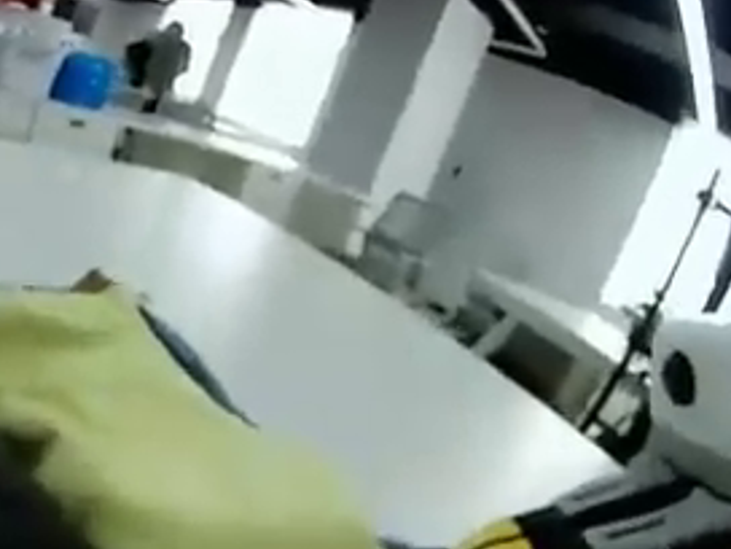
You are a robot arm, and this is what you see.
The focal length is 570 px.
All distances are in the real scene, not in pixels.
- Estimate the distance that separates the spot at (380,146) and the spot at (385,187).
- Approximately 31cm.
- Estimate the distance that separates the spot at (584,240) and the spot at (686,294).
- Approximately 96cm.
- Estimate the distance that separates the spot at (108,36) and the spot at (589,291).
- Approximately 552cm.
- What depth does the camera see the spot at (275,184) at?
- Approximately 313cm.
